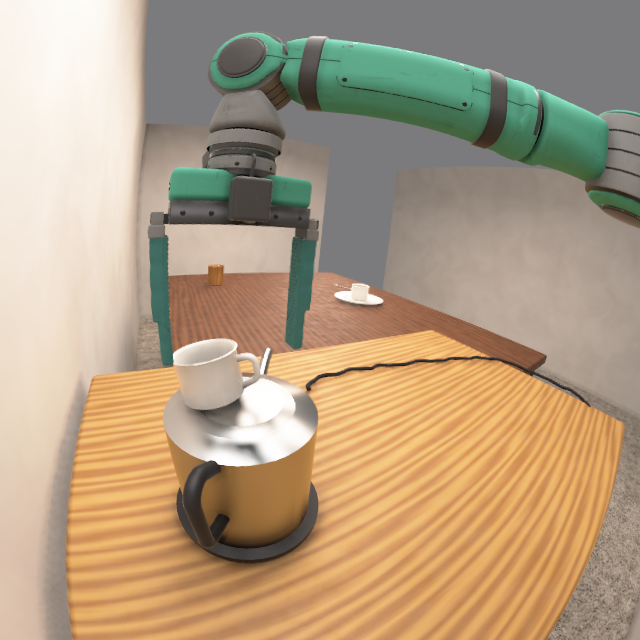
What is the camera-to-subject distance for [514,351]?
122.9 centimetres

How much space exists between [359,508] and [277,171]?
3.835 metres

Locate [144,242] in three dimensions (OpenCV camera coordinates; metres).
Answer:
(-2.029, -0.896, 2.934)

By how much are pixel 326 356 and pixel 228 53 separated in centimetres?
88.0

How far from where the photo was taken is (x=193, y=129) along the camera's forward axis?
275.9 centimetres

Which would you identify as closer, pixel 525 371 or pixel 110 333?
pixel 525 371

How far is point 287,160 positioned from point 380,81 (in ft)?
12.612

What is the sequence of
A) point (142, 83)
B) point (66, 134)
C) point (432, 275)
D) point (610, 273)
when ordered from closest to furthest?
point (66, 134), point (142, 83), point (610, 273), point (432, 275)

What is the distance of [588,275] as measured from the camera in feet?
7.327

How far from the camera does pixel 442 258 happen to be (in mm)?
4006

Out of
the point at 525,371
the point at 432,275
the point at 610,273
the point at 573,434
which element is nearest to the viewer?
the point at 573,434

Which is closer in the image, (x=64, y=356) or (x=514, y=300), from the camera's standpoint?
(x=64, y=356)

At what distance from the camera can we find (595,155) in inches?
5.81

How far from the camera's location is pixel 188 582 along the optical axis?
0.809 feet

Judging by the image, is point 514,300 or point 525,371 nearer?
point 525,371

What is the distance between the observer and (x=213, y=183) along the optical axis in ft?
0.701

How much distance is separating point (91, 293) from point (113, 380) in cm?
40.6

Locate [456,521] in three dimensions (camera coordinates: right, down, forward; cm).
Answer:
(22.7, 33.5, 37.6)

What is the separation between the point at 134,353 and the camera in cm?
218.3

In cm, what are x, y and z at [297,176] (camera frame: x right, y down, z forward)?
(-30.0, -191.5, 363.4)

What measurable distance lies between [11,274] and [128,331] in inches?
74.90

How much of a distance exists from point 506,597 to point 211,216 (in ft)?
1.933

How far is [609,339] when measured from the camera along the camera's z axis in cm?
205.6
